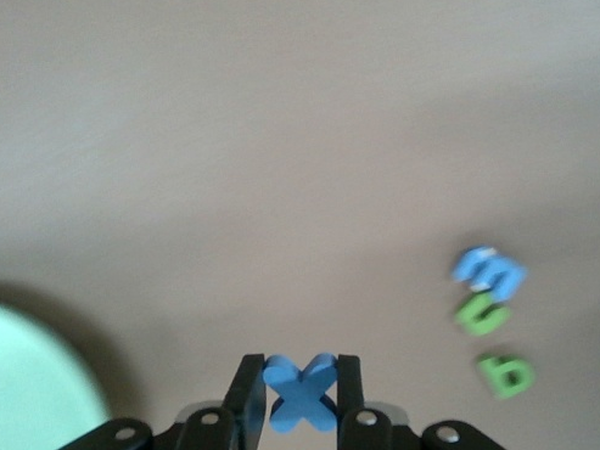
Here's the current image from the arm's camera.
**Question:** Camera distance of pixel column 329, row 277?
(a) 18 inches
(b) 12 inches
**Answer:** (b)

**Question:** Quick one: depth of pixel column 0, row 111?
(a) 30 inches
(b) 11 inches
(c) 18 inches
(d) 7 inches
**Answer:** (b)

**Question:** What's the straight distance from pixel column 510, row 89 over to pixel column 290, row 163?
(a) 15 inches
(b) 5 inches
(c) 8 inches
(d) 11 inches
**Answer:** (b)

**Question:** What depth does the camera see pixel column 448, row 159 at?
(a) 5 inches
(b) 11 inches
(c) 7 inches
**Answer:** (b)

**Question:** Estimate the camera's range to pixel column 319, row 131.
(a) 11 inches
(b) 6 inches
**Answer:** (a)

**Question:** how far pixel column 0, row 111 from pixel column 329, row 277
(a) 4 inches
(b) 9 inches
**Answer:** (b)

**Question:** What's the camera depth reading for pixel column 76, row 35?
(a) 18 inches
(b) 11 inches
(c) 30 inches
**Answer:** (b)

**Question:** Please tell me the depth of pixel column 510, row 89 as seen from the camera.
(a) 20 inches
(b) 10 inches
(c) 6 inches
**Answer:** (b)

